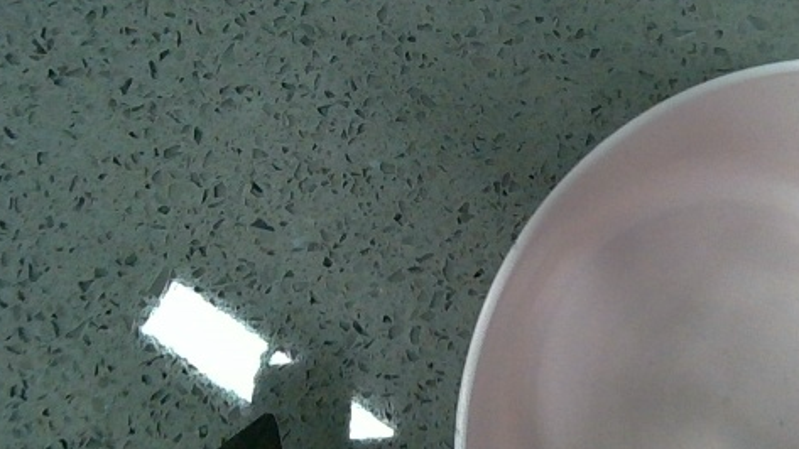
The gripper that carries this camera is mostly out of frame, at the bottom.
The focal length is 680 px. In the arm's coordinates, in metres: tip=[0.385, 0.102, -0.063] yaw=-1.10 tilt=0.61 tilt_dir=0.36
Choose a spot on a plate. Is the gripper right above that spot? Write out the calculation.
Plate: pixel (791, 248)
Spot straight below the gripper: (517, 410)
Gap right in the image ≈ 0.057 m
Gap up in the image ≈ 0.034 m
Image right, in the arm's axes = (cos(yaw), sin(yaw)) = (cos(-1.10), sin(-1.10)) = (0.454, -0.891)
Image up, in the arm's axes = (-sin(yaw), cos(yaw)) = (0.891, 0.454)
Move = gap right × image right + gap up × image up = 0.057 × (0.454, -0.891) + 0.034 × (0.891, 0.454) = (0.056, -0.035) m
Target = tip + move = (0.385, 0.102) + (0.056, -0.035) = (0.441, 0.067) m
Distance to move = √(0.056² + (-0.035)²) = 0.066 m
Lined up (within 0.02 m)? 0.066 ≥ 0.02, so no
